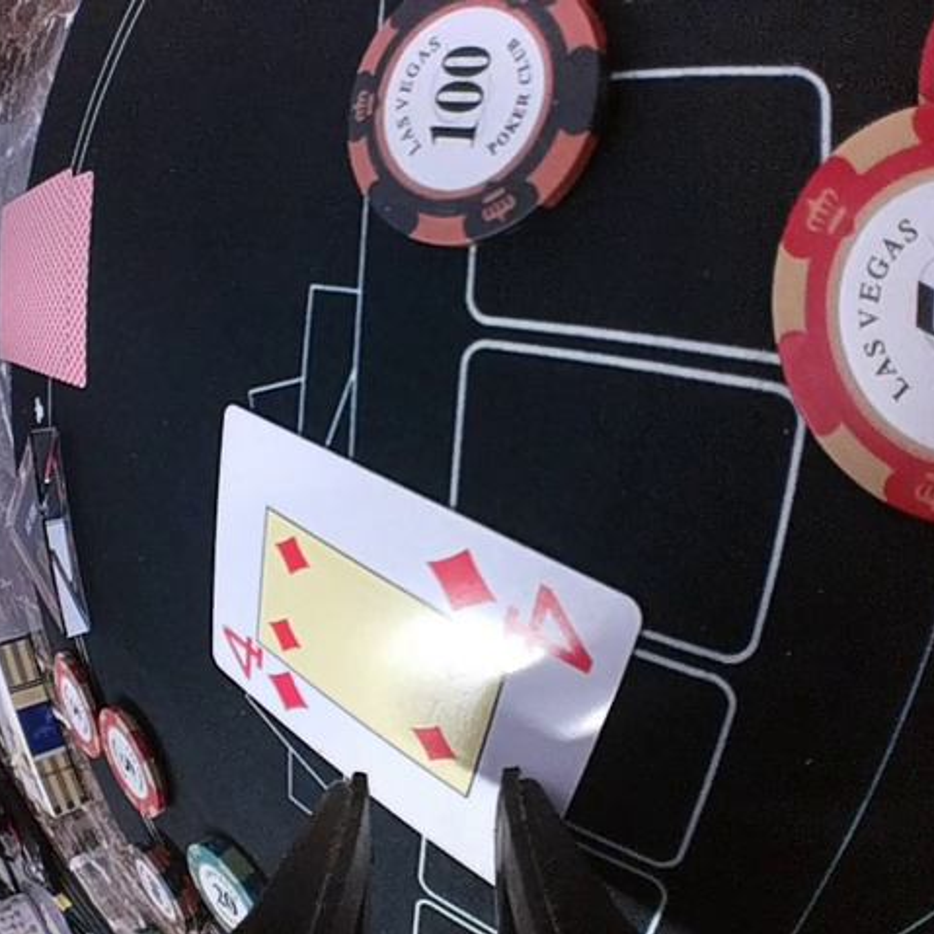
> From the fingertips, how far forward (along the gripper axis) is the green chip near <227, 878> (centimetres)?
3.1 centimetres
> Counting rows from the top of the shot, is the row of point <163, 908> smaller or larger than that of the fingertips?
larger
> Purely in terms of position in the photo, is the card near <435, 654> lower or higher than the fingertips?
higher
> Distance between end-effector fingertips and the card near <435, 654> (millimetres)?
25 millimetres
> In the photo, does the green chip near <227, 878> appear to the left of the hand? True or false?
true
